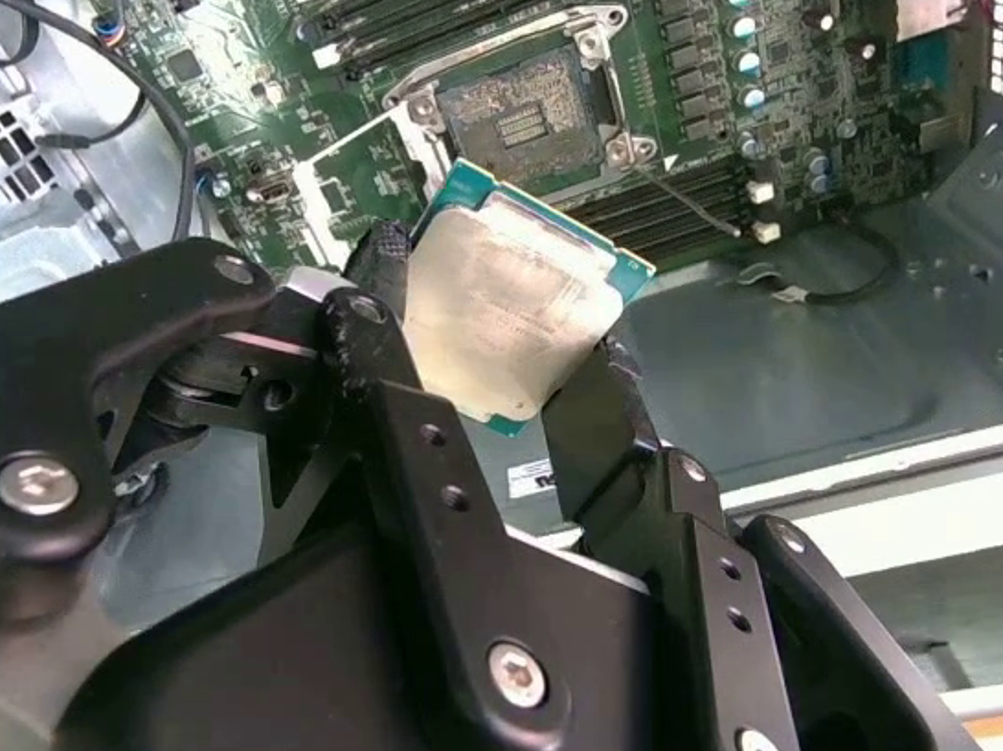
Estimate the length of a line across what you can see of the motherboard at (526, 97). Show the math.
True size ≈ 31.1 cm
Edge pixels: (171, 97), (924, 97)
Size in the image = 924 − 171 = 753 px
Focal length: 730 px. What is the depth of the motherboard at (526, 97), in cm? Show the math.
Distance = focal length × true size ÷ size in the image = 730 × 31.1 ÷ 753 = 30.2 cm
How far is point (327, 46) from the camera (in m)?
0.28
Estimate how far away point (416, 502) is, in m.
0.07
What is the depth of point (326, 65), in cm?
27.8
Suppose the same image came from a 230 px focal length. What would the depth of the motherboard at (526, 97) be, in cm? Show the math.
Distance = focal length × true size ÷ size in the image = 230 × 31.1 ÷ 753 = 9.5 cm
